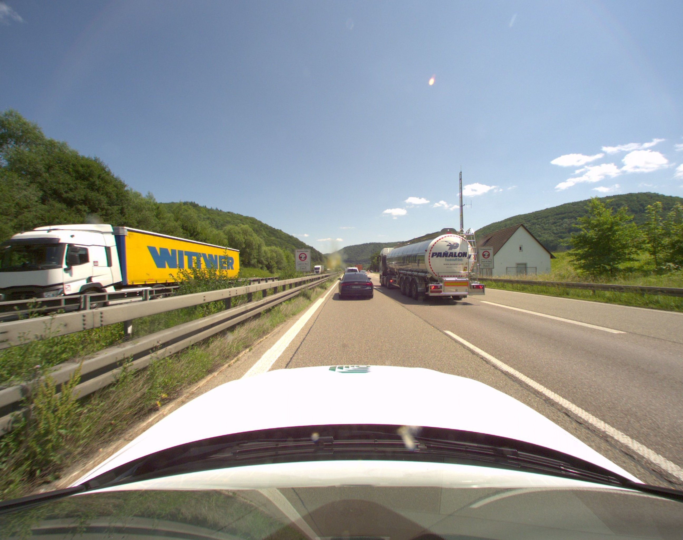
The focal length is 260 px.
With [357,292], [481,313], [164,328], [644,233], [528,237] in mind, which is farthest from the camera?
[528,237]

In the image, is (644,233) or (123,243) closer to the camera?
(123,243)

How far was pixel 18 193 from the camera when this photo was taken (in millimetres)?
19717

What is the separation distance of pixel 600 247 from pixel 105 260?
93.7ft

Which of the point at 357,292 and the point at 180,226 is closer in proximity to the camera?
the point at 357,292

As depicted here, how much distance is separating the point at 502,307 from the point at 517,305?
0.97 meters

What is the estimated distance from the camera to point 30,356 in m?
2.37

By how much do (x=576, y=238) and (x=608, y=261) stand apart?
2.24m

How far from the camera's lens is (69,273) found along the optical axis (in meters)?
10.9

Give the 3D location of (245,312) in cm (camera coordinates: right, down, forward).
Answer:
(-238, 103, 604)

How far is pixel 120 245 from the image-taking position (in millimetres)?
12618

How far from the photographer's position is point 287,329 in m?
6.78

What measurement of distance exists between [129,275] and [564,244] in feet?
89.2

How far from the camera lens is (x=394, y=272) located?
2122 cm

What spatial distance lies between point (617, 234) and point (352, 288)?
1741cm

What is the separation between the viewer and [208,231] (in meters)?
53.7

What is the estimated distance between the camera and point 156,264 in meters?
14.7

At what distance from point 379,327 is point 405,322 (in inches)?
43.1

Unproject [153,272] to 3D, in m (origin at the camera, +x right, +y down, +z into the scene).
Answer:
(-10.92, 0.23, 14.45)

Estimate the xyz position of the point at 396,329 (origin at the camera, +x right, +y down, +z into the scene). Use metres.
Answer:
(1.30, 1.54, 6.58)

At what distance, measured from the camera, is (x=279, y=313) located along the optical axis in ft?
26.3

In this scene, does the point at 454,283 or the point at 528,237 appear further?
the point at 528,237

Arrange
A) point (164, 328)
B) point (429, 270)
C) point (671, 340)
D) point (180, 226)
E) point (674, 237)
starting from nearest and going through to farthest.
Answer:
point (164, 328)
point (671, 340)
point (429, 270)
point (674, 237)
point (180, 226)
